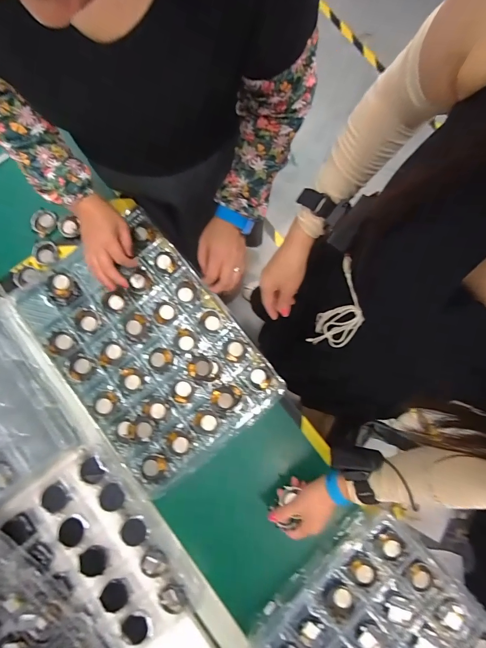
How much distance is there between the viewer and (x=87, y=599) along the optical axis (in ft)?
1.839

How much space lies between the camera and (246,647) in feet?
1.870

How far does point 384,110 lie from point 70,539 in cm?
74.4

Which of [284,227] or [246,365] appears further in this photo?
[284,227]

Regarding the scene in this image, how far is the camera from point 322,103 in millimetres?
1584

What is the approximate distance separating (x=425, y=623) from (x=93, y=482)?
57.3cm

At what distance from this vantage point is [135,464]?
0.588 metres

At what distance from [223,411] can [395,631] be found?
16.91 inches

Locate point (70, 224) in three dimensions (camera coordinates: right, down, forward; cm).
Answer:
(-33.5, -19.5, 67.5)

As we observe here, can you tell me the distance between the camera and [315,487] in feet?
1.820

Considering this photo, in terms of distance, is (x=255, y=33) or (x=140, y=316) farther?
(x=140, y=316)

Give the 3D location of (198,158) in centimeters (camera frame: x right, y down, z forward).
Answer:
(-7.3, -27.1, 56.9)

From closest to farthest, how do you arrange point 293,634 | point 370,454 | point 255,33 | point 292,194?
1. point 255,33
2. point 370,454
3. point 293,634
4. point 292,194

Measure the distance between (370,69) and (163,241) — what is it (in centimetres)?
156.8

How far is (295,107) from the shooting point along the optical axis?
47.8 cm

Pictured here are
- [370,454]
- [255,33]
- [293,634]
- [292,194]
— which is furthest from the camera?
[292,194]

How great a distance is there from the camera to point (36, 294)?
2.096 ft

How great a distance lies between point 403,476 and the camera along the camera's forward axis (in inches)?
18.15

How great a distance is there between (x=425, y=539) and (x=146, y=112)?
4.260 ft

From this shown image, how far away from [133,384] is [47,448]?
162mm

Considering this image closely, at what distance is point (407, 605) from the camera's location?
54.2 cm

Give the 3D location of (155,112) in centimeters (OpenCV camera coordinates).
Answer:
(-12.8, -30.9, 50.7)

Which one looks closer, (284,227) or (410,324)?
(410,324)
